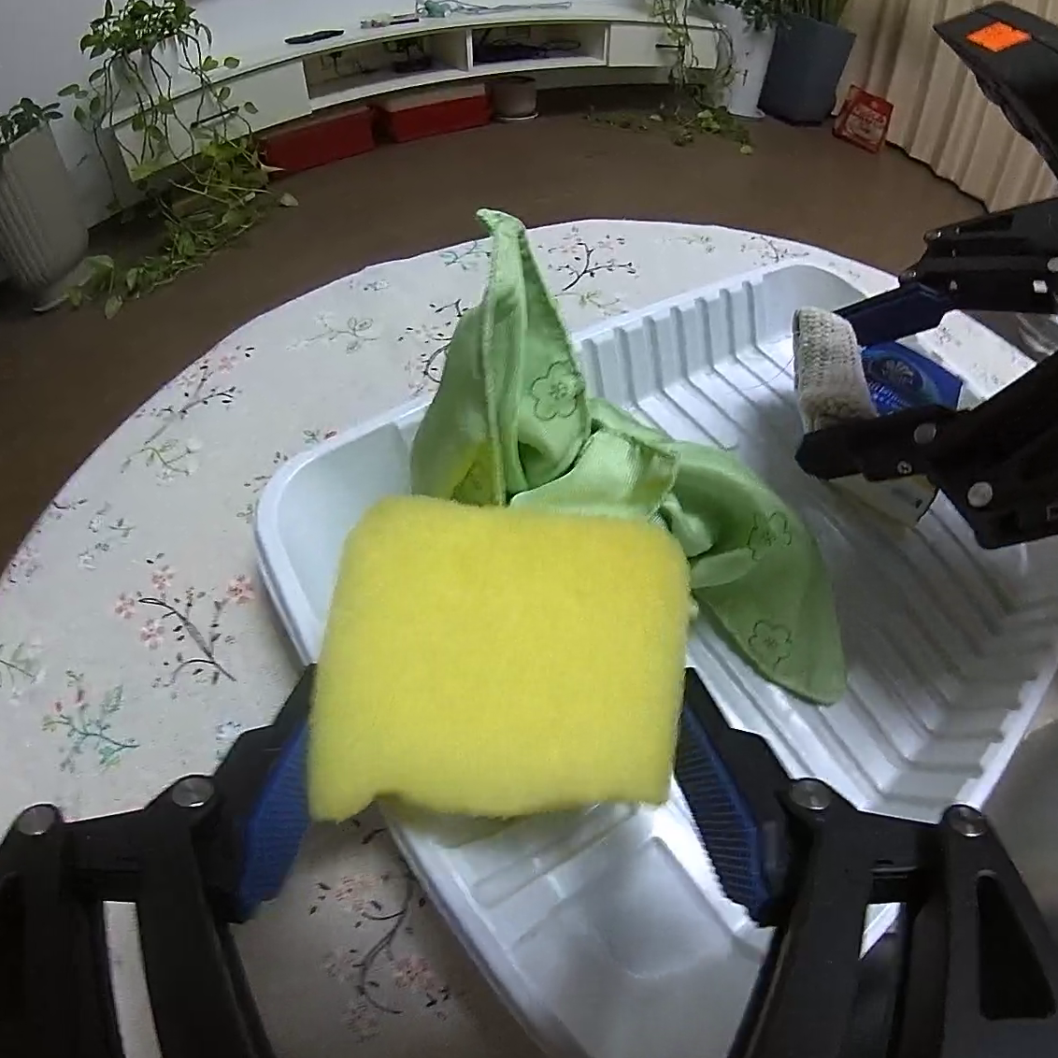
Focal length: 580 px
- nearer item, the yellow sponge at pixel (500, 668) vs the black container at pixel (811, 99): The yellow sponge.
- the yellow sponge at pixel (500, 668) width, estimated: 2.7 inches.
